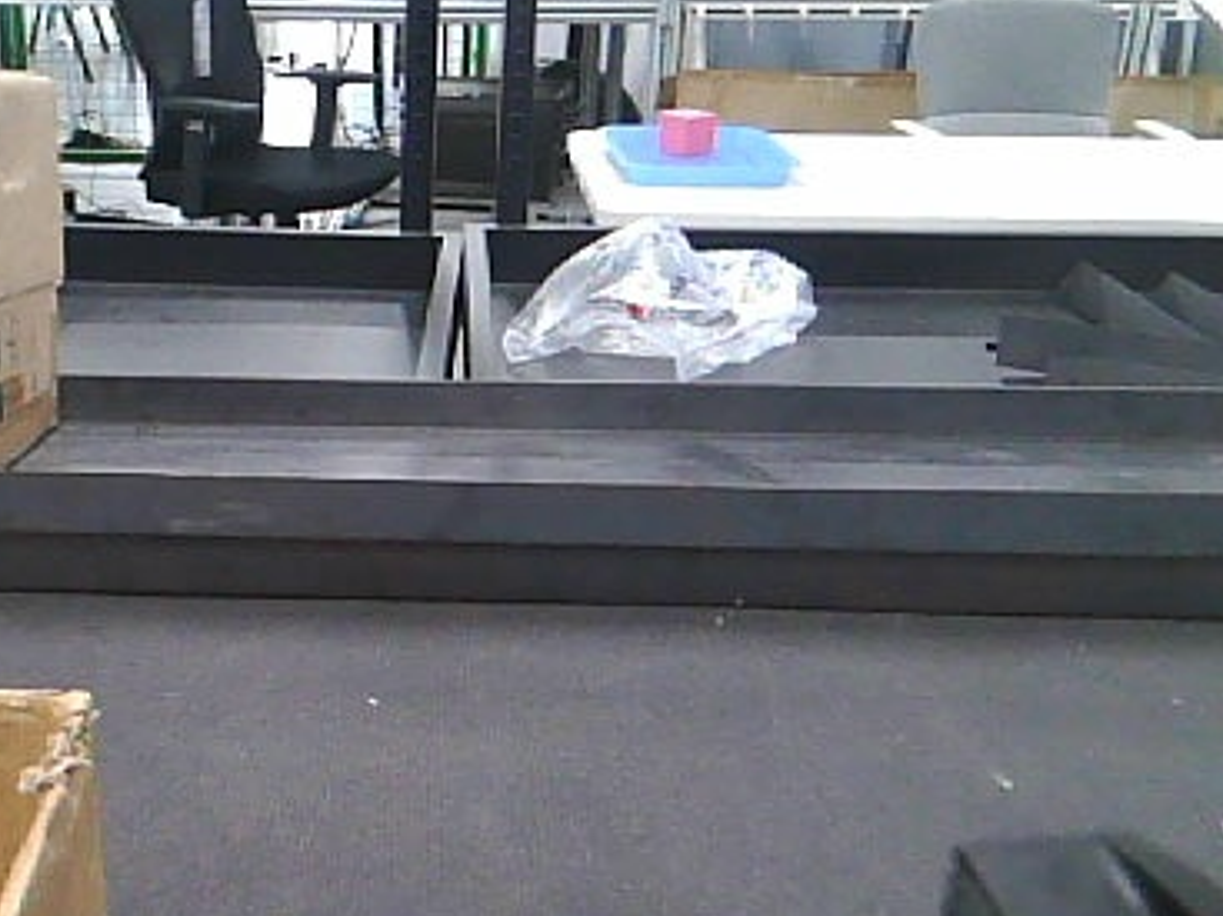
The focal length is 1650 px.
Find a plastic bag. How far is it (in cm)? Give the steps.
Position in the image: (634, 291)
Endpoints: (546, 286), (814, 313)
Size in the image = sqrt((814 - 546)**2 + (313 - 286)**2) = 269 px
Physical size ~ 26.2 cm
Distance = focal length * physical size / size in the image = 1650 * 26.2 / 269 = 160.7 cm
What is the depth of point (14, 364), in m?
1.04
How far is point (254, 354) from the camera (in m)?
1.51
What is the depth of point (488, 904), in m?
0.69
